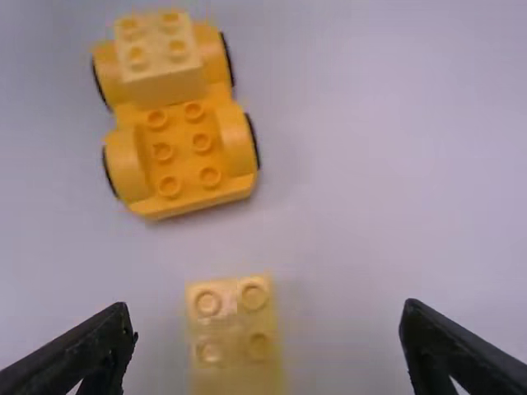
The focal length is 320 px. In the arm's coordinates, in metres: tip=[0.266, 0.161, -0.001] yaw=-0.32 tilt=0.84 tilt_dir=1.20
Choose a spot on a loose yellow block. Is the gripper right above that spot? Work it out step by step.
Loose yellow block: pixel (236, 336)
Going straight down, the gripper lands at: (264, 321)
Error right in the picture ≈ -0.009 m
Error up in the picture ≈ -0.005 m
Picture right, in the arm's axes = (cos(yaw), sin(yaw)) = (cos(-0.32), sin(-0.32)) = (0.949, -0.315)
Picture up, in the arm's axes = (-sin(yaw), cos(yaw)) = (0.315, 0.949)
Move = error right · picture right + error up · picture up = -0.009 · (0.949, -0.315) + (-0.005) · (0.315, 0.949) = (-0.010, -0.002) m
Target = tip + move = (0.266, 0.161) + (-0.010, -0.002) = (0.256, 0.159) m
Length of the move = √((-0.010)² + (-0.002)²) = 0.010 m
Lined up (within 0.02 m)? 0.010 < 0.02, so yes
